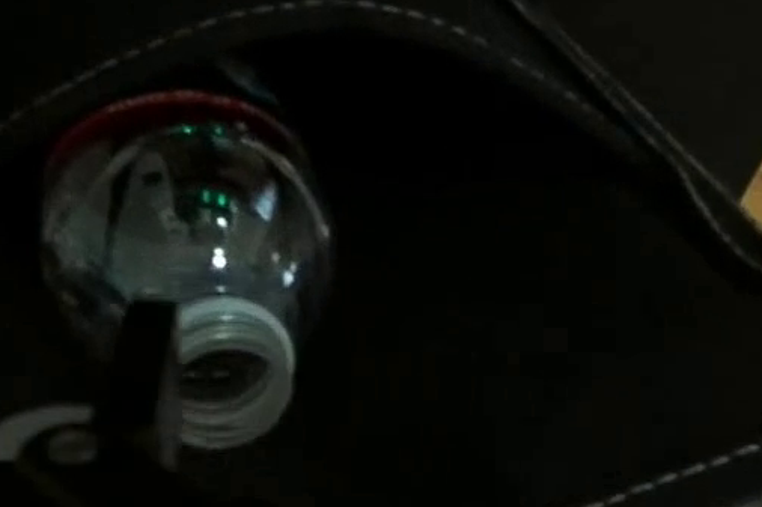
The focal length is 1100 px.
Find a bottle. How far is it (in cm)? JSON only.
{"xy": [184, 217], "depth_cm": 22.4}
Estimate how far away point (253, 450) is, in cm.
23.3
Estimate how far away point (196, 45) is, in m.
0.251
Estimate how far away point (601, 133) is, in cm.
25.8
